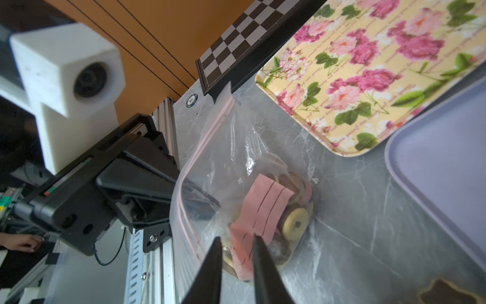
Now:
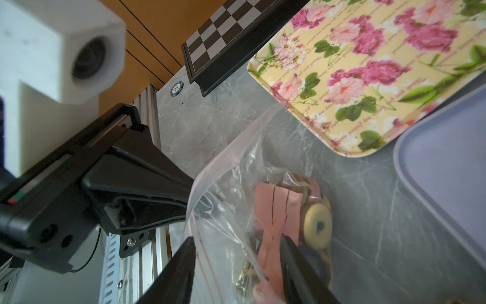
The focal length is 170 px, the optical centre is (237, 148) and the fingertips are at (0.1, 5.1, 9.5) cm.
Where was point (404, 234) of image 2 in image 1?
[397, 224]
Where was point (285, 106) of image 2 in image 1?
[289, 113]
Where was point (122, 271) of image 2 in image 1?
[146, 264]
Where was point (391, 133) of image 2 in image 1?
[383, 134]
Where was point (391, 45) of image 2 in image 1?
[384, 55]
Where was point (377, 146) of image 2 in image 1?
[370, 146]
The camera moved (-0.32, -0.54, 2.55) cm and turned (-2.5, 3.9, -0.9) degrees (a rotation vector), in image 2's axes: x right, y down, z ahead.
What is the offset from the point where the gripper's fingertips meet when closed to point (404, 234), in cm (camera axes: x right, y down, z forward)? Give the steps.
Same point in image 1: (397, 224)
Lens distortion: small
Corrected for the turn = (397, 224) rotated by (2.5, -3.9, 0.9) degrees = (373, 213)
Disparity in x = 373 - 404 = -31 px
Pixels from centre = 373 - 237 = 136 px
Depth = (focal length * move right - pixels from centre * move ahead) / disparity = (170 * (-0.32) - 136 * 2.55) / (-31) = (-54.4 - 346.8) / (-31) = -401.2 / (-31) = 12.9 cm
Right of the camera ~ 12.7 cm
Down from the camera ~ 6.1 cm
From the fingertips = (right, down, depth) - fingertips = (12.7, 6.1, 12.9) - (0.1, 5.1, 9.5) = (12.6, 1.0, 3.4) cm
Would the fingertips close on that exact spot? no
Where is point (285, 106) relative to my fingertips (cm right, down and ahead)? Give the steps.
Same point in image 1: (289, 113)
Lens distortion: small
Corrected for the turn = (289, 113) rotated by (2.5, -3.9, 0.9) degrees = (278, 107)
Disparity in x = 278 - 285 = -7 px, too small to triangulate
Depth by eye ~ 20.6 cm
Right of the camera ~ 5.7 cm
Down from the camera ~ -4.7 cm
From the fingertips = (right, down, depth) - fingertips = (5.7, -4.7, 20.6) - (0.1, 5.1, 9.5) = (5.6, -9.8, 11.1) cm
Would the fingertips close on that exact spot? no
